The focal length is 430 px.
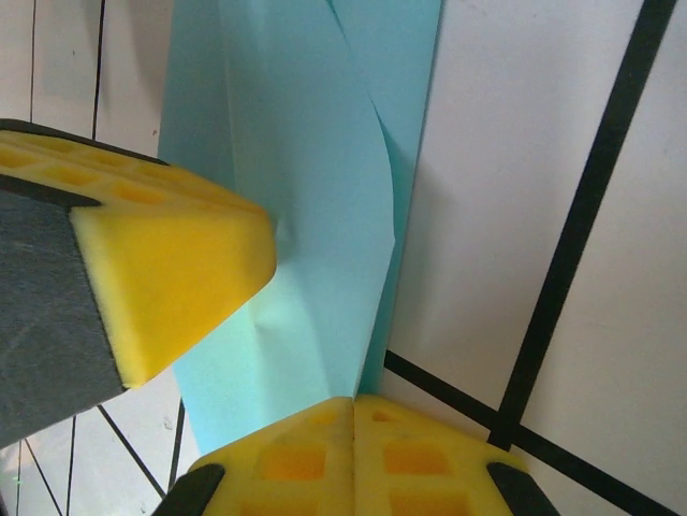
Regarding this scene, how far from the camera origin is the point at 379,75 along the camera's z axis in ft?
0.28

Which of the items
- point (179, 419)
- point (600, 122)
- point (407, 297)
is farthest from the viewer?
point (179, 419)

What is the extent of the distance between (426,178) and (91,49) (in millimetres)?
182

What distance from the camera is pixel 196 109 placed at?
13.1cm

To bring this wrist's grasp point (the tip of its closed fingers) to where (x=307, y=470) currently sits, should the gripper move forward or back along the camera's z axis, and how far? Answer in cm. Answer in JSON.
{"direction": "back", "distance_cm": 2.2}

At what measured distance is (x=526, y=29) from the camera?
0.224 ft

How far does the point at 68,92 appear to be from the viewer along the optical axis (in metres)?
0.21

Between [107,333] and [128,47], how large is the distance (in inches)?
5.39

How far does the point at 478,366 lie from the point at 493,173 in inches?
1.35

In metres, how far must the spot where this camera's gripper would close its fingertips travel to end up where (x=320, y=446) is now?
0.02

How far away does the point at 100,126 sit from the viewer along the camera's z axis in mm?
183

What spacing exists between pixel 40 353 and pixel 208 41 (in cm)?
9.7

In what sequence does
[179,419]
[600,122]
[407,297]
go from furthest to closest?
1. [179,419]
2. [407,297]
3. [600,122]

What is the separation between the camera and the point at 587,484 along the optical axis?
66 millimetres

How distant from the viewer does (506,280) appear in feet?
0.24

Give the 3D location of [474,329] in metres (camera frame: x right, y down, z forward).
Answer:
(0.024, 0.012, 0.077)

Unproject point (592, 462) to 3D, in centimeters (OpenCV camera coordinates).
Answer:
(3.9, 3.1, 6.5)

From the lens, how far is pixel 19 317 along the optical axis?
70 mm

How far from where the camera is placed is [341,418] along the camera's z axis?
0.08 meters

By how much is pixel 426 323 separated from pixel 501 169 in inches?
1.25

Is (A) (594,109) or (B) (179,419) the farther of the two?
(B) (179,419)

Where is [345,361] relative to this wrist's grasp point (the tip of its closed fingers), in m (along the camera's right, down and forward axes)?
(-0.002, -0.012, 0.003)

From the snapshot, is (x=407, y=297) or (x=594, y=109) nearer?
(x=594, y=109)

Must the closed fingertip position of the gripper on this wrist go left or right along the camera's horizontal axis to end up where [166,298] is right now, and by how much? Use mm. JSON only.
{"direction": "left", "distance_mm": 34}

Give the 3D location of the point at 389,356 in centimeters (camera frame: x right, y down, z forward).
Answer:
(1.0, 2.0, 8.9)

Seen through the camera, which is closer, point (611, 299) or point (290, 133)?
point (611, 299)
